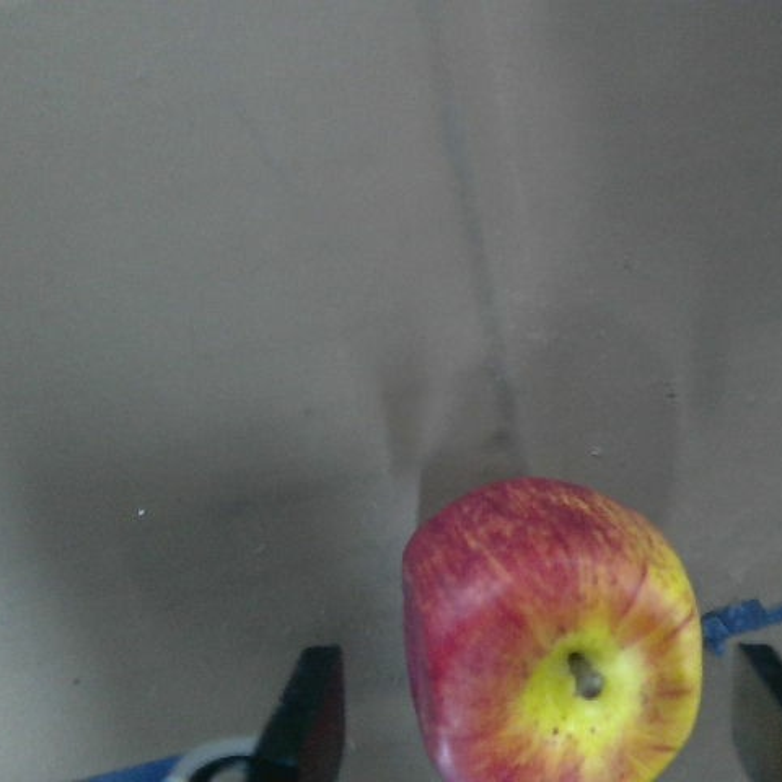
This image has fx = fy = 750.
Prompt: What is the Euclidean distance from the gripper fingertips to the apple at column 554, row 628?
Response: 0.018 meters

